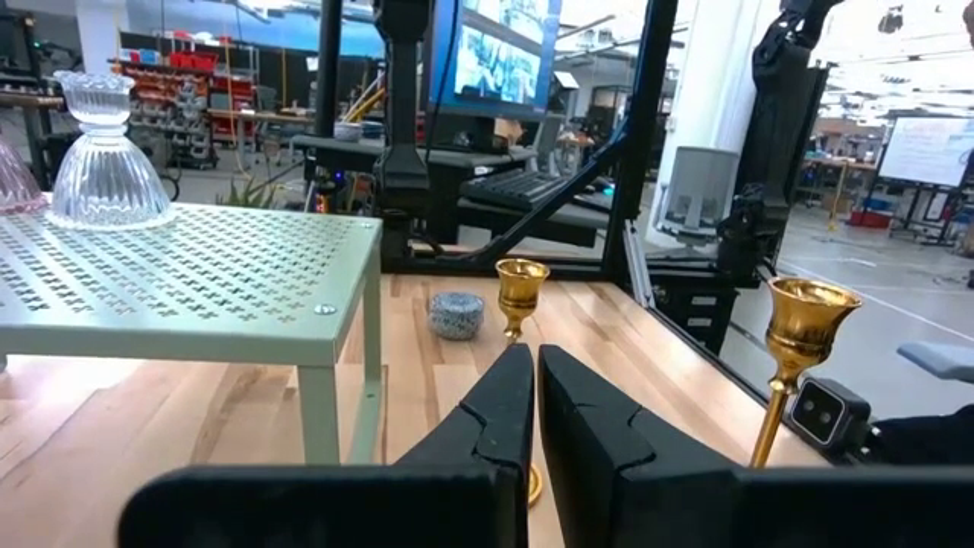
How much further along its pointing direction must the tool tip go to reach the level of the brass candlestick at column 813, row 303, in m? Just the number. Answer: 0.071
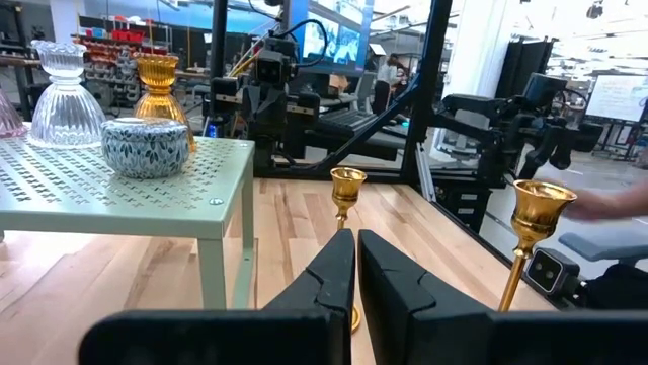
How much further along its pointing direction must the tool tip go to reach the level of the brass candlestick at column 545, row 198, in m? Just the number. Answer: 0.071
